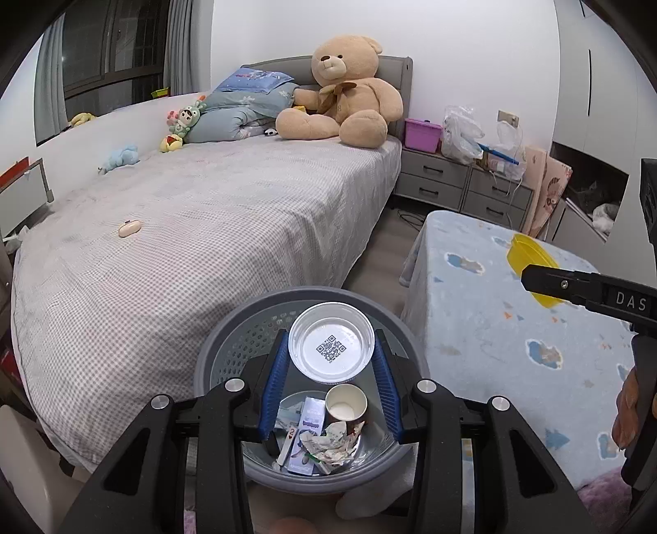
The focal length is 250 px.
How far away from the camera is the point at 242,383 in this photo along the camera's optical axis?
0.251 feet

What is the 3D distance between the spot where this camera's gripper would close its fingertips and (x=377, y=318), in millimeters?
212

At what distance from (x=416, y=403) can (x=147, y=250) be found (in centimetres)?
42.0

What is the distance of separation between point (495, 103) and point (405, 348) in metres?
1.973

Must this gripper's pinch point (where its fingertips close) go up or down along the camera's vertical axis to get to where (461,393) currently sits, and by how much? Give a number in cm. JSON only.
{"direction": "down", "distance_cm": 9.8}

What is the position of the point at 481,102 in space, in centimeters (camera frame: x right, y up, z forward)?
(108.9, 128.5, 123.4)

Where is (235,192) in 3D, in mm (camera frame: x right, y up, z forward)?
(-207, 193, 505)

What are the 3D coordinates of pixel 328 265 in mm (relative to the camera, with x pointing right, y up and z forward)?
(-4, 39, 667)

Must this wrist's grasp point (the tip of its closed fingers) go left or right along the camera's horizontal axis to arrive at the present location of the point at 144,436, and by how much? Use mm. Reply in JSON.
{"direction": "left", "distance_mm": 54}

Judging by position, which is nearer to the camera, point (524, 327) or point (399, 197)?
point (524, 327)

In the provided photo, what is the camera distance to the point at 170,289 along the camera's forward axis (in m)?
0.272

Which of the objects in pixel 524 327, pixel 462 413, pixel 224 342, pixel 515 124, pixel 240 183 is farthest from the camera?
pixel 515 124

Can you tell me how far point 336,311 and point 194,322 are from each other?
0.752ft

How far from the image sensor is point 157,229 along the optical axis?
37.6 cm

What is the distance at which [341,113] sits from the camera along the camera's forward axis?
122.7 centimetres

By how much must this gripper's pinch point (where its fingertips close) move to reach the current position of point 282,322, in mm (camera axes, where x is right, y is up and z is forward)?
(-71, -28, 237)

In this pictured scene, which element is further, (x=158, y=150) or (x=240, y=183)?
(x=158, y=150)

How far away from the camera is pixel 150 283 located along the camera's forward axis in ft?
0.886

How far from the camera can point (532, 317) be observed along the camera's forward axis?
0.343 meters

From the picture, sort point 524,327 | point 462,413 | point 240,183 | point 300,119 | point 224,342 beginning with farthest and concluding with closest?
1. point 300,119
2. point 240,183
3. point 524,327
4. point 224,342
5. point 462,413

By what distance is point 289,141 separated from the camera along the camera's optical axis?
109.1cm

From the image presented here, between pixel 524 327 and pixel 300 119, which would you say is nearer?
pixel 524 327

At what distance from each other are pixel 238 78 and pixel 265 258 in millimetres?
1639

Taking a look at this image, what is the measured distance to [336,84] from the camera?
3.941 feet

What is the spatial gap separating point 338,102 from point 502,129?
111.7 cm

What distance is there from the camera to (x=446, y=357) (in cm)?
28.8

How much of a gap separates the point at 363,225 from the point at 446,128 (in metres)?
0.925
